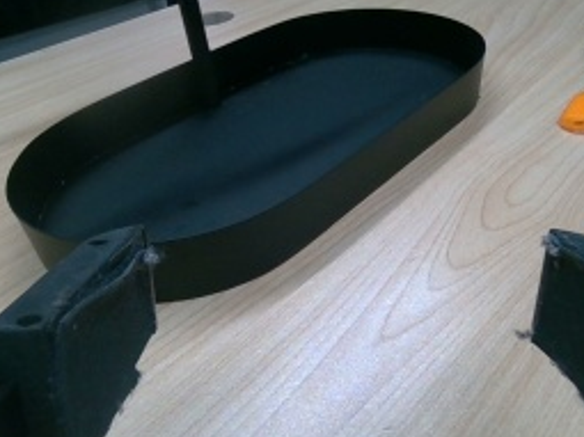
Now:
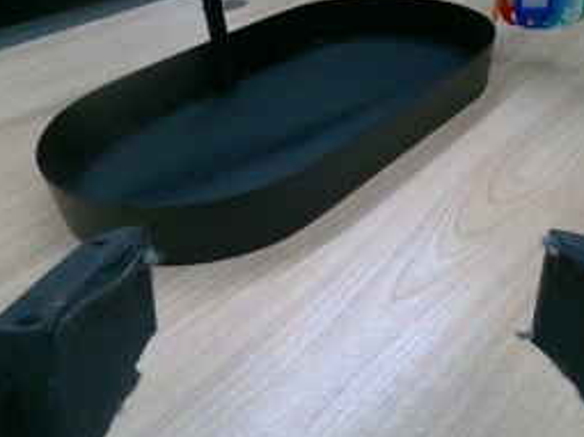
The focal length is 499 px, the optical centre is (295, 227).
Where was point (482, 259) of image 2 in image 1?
[475, 292]
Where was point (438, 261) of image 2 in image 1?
[429, 295]
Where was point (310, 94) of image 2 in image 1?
[296, 113]
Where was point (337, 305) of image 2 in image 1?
[323, 346]
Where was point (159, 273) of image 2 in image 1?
hidden
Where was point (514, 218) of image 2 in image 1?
[508, 246]
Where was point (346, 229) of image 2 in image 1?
[333, 261]
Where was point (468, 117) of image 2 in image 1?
[459, 136]
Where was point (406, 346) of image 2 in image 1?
[396, 392]
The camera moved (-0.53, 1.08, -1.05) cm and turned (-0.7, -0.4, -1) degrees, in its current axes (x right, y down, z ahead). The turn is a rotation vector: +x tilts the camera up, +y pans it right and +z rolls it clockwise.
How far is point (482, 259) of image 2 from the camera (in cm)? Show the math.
In image 1: (475, 292)
Lens distortion: small
With the camera's turn undone = (475, 292) rotated by (0.7, 0.4, 1) degrees = (478, 289)
Disparity in y = 289 − 259 = 30 px
Pixels from centre = 289 − 227 = 62 px
Depth = (focal length × move down − pixels from centre × move ahead) / disparity = (499 × 1.08 − 62 × (-1.05)) / 30 = (538.92 − (-65.1)) / 30 = 604.02 / 30 = 20.1 cm
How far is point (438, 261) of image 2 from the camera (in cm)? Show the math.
In image 1: (429, 295)
Lens distortion: small
With the camera's turn undone = (429, 295) rotated by (0.7, 0.4, 1) degrees = (431, 291)
Disparity in y = 291 − 261 = 30 px
Pixels from centre = 291 − 227 = 64 px
Depth = (focal length × move down − pixels from centre × move ahead) / disparity = (499 × 1.08 − 64 × (-1.05)) / 30 = (538.92 − (-67.2)) / 30 = 606.12 / 30 = 20.2 cm
